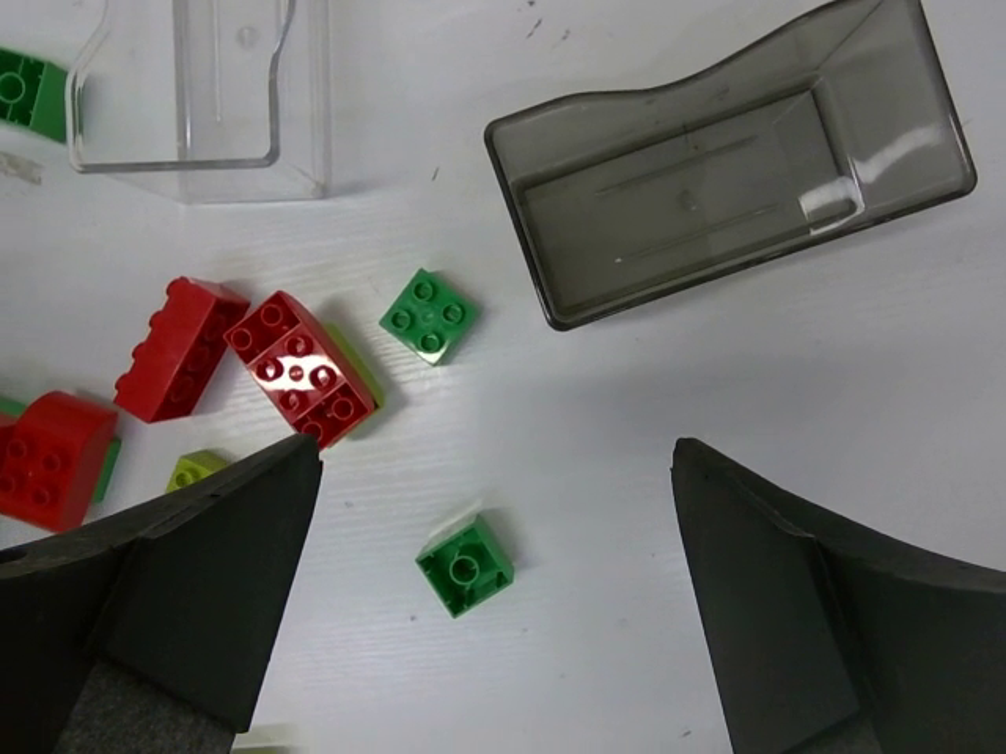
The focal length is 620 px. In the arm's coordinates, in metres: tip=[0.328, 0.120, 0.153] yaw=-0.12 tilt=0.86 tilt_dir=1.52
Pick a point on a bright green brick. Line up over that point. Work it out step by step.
Bright green brick: pixel (190, 464)
Where the gripper would land: (528, 409)
Gap right in the picture ≈ -0.151 m
Gap up in the picture ≈ -0.024 m
Picture right, in the arm's axes = (cos(yaw), sin(yaw)) = (cos(-0.12), sin(-0.12)) = (0.993, -0.120)
Picture up, in the arm's axes = (-sin(yaw), cos(yaw)) = (0.120, 0.993)
Move = gap right × picture right + gap up × picture up = -0.151 × (0.993, -0.120) + (-0.024) × (0.120, 0.993) = (-0.153, -0.006) m
Goal = tip + move = (0.328, 0.120) + (-0.153, -0.006) = (0.175, 0.114) m
Distance to move = √((-0.153)² + (-0.006)²) = 0.153 m
Already lined up (within 0.02 m)? 0.153 ≥ 0.02, so no
